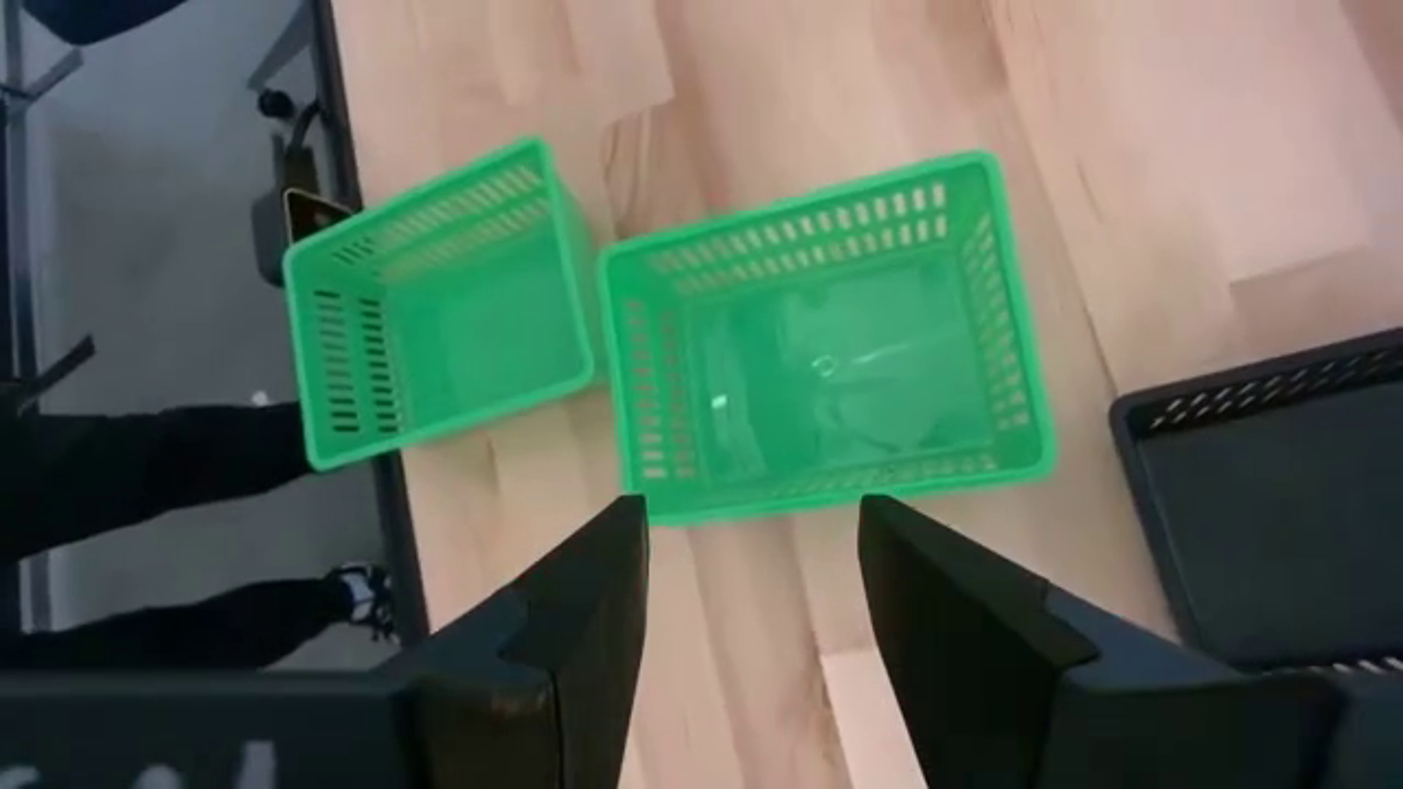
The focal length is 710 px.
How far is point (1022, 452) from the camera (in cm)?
24.0
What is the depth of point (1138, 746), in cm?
5.1
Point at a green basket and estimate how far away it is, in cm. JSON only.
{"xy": [825, 371], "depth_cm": 30.6}
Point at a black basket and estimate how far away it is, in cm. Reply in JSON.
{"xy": [1259, 446], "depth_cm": 25.0}
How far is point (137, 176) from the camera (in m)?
1.721
